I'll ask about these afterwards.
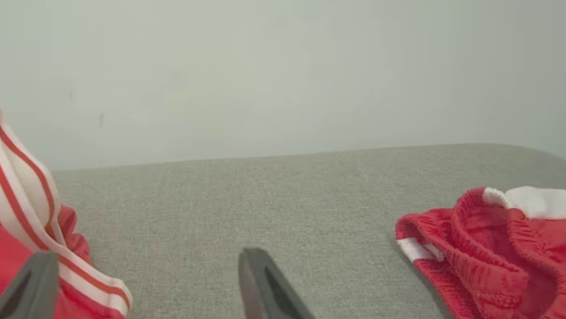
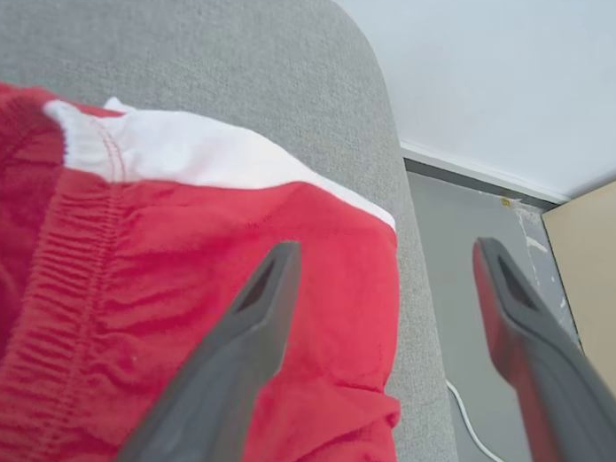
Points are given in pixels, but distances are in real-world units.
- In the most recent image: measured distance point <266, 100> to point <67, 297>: 14.5 cm
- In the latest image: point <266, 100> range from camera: 22.9 cm
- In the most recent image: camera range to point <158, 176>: 14.1 cm
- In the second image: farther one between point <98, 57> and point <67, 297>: point <98, 57>
